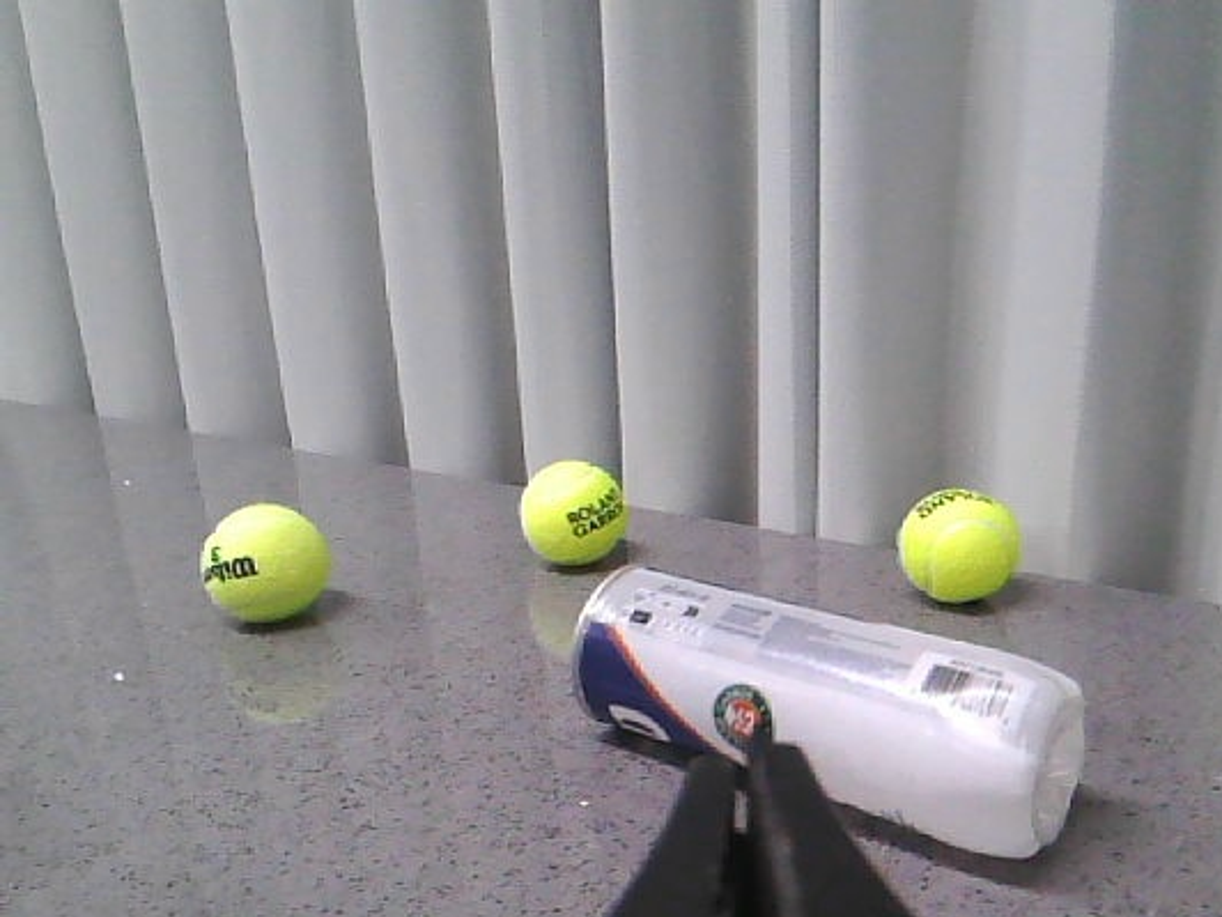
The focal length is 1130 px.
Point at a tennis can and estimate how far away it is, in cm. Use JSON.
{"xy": [947, 736], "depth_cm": 40.3}
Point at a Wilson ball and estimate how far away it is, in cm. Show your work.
Position in the image: (263, 561)
Edges: (221, 521), (307, 607)
Size in pixels = √((307 - 221)² + (607 - 521)²) = 122 px
True size ≈ 6.7 cm
Distance = focal length · true size / size in pixels = 1130 · 6.7 / 122 = 62.1 cm
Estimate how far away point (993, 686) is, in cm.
40.7
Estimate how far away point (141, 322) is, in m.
1.091
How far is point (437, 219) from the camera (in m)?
0.862
